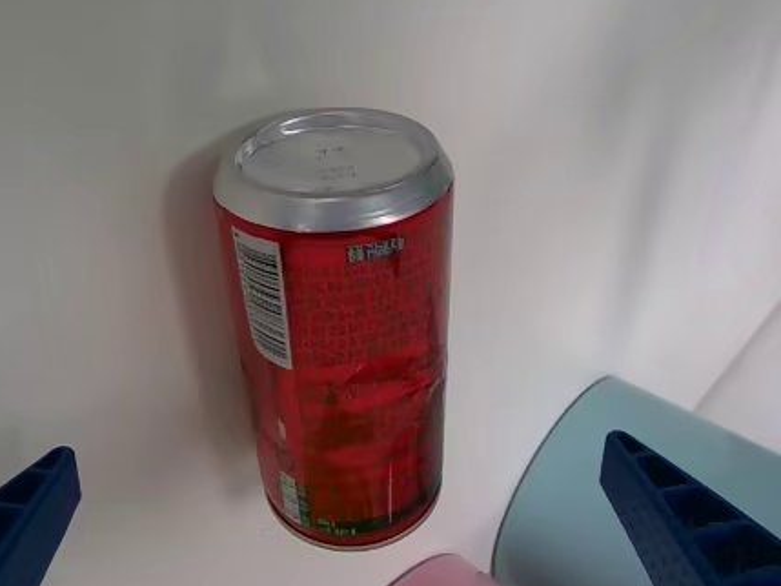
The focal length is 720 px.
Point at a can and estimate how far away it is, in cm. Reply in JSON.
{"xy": [335, 259], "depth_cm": 13.7}
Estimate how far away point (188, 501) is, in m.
0.202
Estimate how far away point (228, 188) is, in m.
0.145
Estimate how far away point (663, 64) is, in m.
0.325
